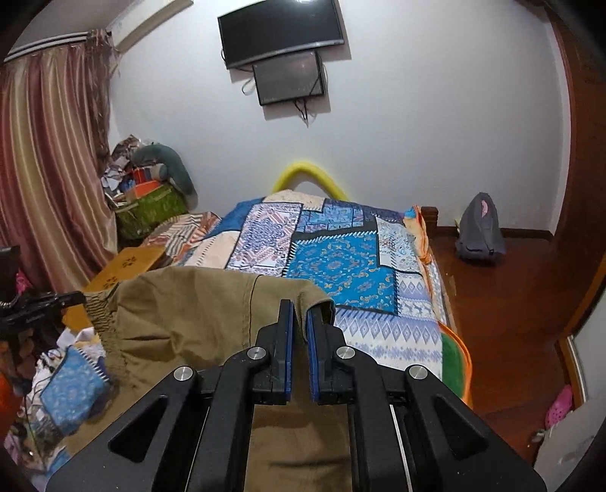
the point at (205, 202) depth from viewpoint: 1767 mm.
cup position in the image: Not visible.
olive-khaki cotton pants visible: True.
